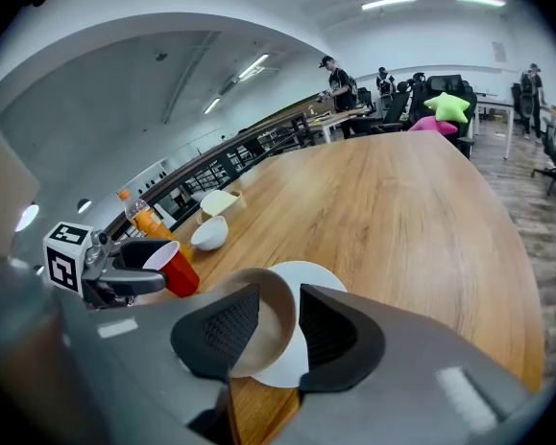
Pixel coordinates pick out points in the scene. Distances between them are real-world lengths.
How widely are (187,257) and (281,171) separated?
498mm

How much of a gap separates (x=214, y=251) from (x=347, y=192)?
1.163 ft

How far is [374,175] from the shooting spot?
315 millimetres

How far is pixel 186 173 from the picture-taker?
72.2 cm

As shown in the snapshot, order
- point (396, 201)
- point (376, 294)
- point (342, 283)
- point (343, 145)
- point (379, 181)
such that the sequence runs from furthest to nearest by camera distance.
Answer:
1. point (343, 145)
2. point (379, 181)
3. point (396, 201)
4. point (342, 283)
5. point (376, 294)

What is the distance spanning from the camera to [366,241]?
201 millimetres

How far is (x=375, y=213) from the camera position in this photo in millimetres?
230

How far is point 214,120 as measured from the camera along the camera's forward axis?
521.3cm

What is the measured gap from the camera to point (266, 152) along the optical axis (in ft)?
3.954

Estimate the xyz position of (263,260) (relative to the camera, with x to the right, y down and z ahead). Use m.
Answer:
(-0.026, 0.070, 0.262)

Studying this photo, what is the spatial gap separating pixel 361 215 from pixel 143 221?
481 mm

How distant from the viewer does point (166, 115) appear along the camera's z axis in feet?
12.779

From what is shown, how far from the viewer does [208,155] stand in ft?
2.658

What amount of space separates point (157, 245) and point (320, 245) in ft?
0.958

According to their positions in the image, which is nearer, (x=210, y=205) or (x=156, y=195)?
(x=210, y=205)

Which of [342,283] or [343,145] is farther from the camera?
[343,145]

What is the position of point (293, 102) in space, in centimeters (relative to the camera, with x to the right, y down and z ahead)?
(60.1, -462.9, 457.8)

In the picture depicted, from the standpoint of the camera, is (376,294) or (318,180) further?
(318,180)

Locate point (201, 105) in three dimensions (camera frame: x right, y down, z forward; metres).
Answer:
(-3.302, -5.029, 4.718)

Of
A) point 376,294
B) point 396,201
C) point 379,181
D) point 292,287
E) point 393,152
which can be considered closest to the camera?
point 376,294

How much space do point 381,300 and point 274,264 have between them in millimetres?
166

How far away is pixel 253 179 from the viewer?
70.9 centimetres

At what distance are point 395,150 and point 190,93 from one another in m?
6.437
